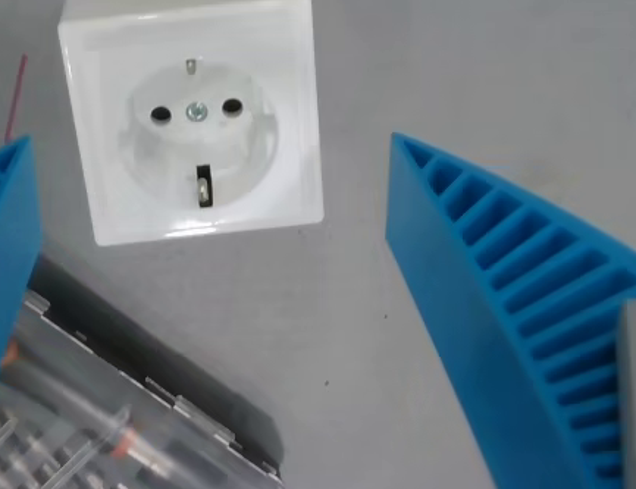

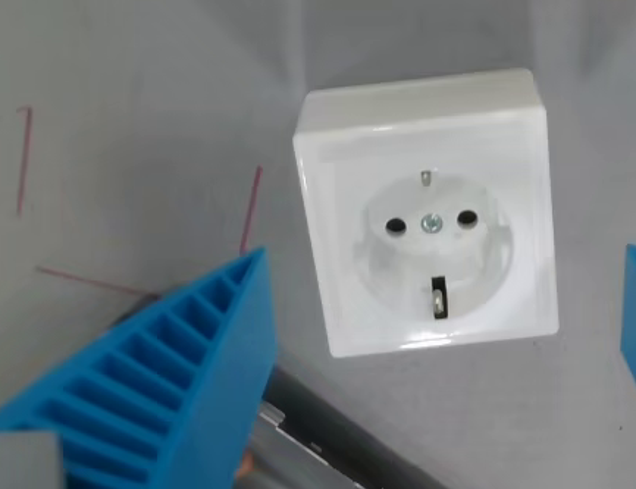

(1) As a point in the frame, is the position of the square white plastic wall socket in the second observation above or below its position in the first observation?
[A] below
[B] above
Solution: A
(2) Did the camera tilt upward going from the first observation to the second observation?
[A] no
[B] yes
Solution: B
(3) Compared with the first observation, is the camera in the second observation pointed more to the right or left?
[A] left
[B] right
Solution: A
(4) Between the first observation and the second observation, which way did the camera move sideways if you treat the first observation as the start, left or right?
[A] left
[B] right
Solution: A
